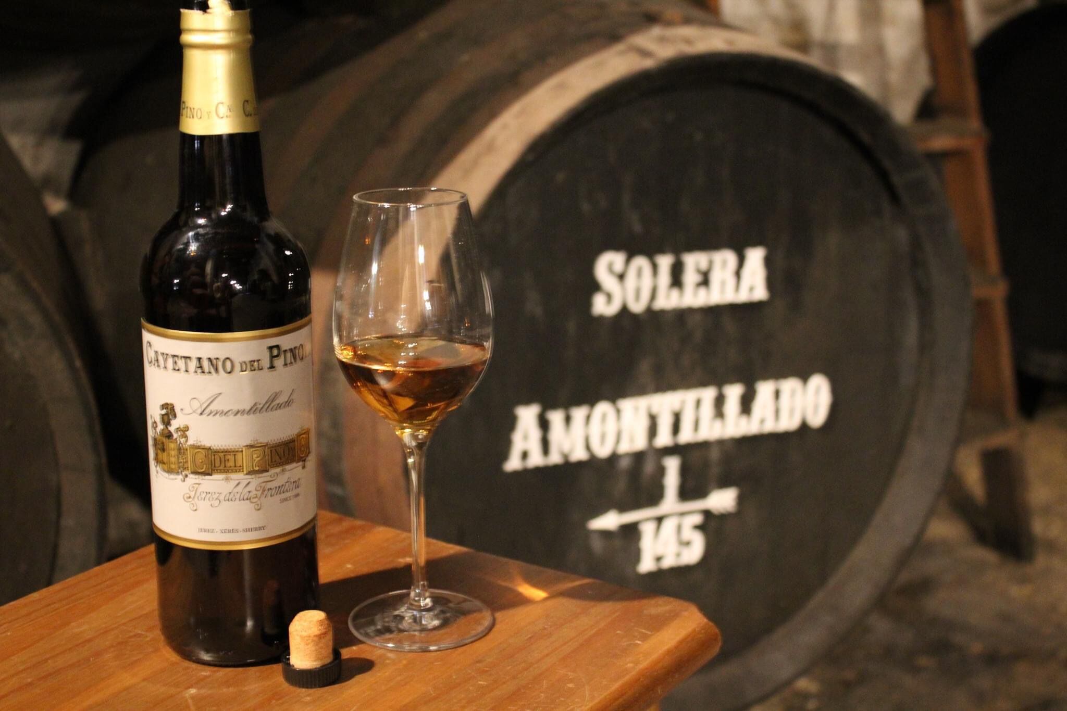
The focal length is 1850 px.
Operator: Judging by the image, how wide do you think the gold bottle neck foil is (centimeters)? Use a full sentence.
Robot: The width of the gold bottle neck foil is 3.2 cm.
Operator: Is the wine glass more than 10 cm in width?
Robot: no
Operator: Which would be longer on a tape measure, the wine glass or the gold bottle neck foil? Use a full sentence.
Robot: Of the two objects, the wine glass and the gold bottle neck foil, the larger is the wine glass.
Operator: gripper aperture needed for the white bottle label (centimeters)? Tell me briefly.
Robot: The white bottle label is approximately 10.0 cm in width.
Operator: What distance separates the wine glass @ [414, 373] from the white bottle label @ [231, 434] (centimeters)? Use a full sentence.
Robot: A string stretched from the wine glass @ [414, 373] to the white bottle label @ [231, 434] would measure 9.4 cm.
